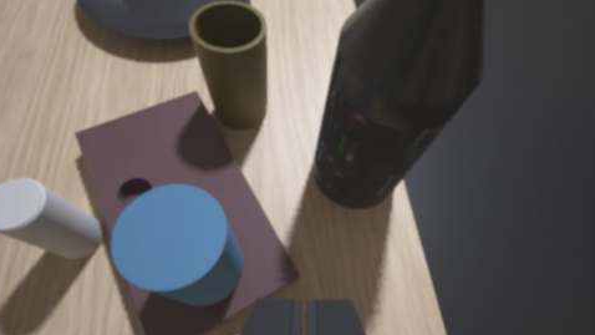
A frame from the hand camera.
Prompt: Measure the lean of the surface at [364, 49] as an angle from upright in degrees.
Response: 32 degrees

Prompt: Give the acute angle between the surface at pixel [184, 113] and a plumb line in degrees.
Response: 90 degrees

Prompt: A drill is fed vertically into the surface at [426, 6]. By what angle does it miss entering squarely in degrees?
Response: 58 degrees

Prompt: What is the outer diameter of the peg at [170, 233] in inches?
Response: 1.7 inches

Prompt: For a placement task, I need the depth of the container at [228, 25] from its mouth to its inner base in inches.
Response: 2.8 inches

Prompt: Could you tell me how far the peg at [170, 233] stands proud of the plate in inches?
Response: 2.4 inches

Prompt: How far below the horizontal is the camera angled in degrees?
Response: 60 degrees

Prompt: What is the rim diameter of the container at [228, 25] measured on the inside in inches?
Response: 1.5 inches

